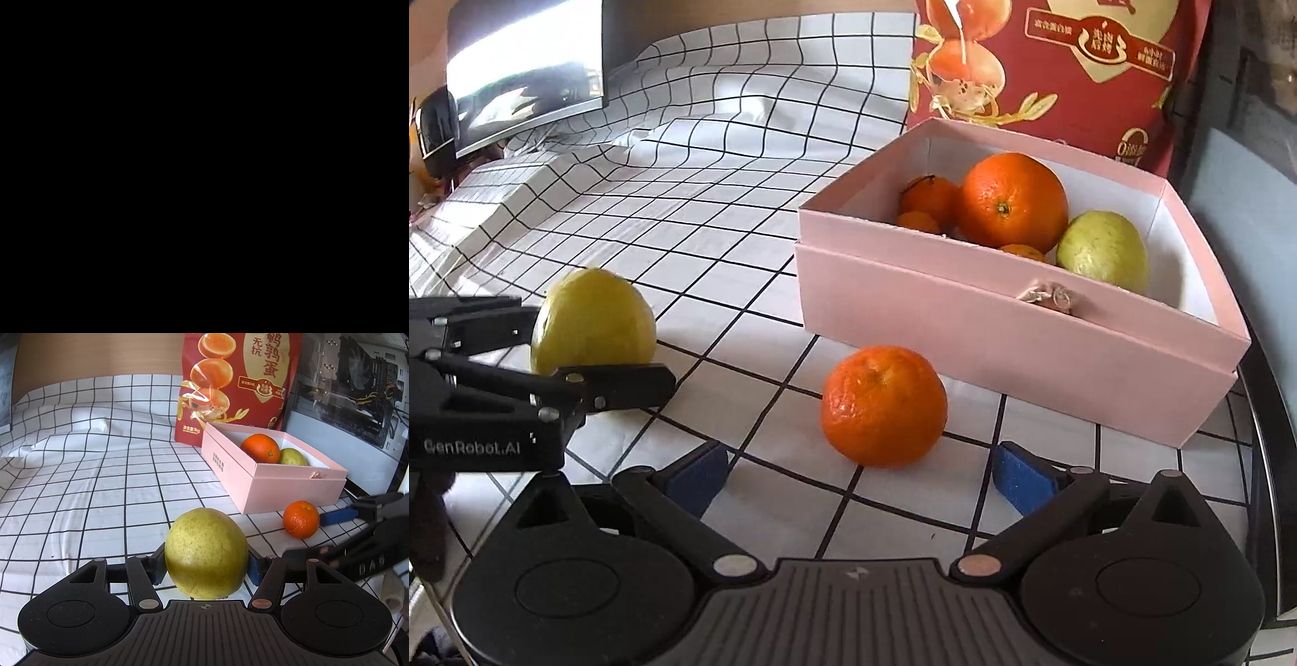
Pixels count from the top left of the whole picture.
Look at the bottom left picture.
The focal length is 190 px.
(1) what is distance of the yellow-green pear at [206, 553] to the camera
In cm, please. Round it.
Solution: 10 centimetres
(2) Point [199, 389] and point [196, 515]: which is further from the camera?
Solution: point [199, 389]
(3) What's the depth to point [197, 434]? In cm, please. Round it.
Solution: 40 centimetres
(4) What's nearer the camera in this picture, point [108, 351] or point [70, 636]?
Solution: point [70, 636]
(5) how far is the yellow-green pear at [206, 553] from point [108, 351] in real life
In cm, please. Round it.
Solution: 48 centimetres
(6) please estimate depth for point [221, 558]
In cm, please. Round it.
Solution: 10 centimetres
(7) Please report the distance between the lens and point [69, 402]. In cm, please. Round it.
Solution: 33 centimetres
